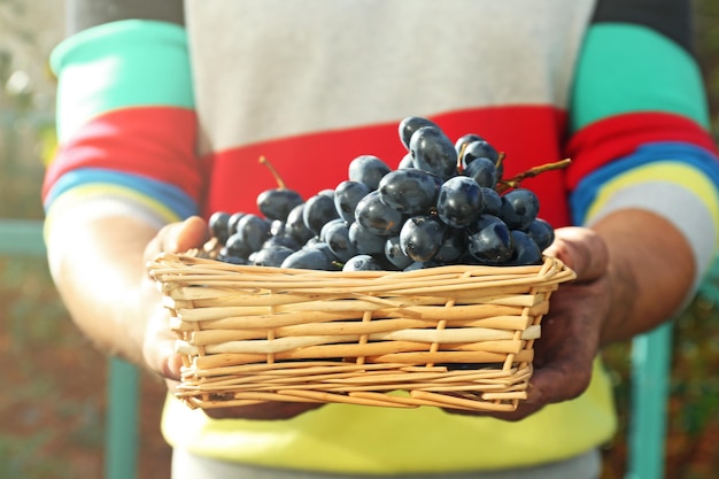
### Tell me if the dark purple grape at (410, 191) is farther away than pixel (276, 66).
no

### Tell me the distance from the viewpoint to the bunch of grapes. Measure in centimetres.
approx. 86.0 cm

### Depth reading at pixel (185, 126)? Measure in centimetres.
approx. 118.2 cm

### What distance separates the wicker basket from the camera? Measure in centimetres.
approx. 85.6 cm

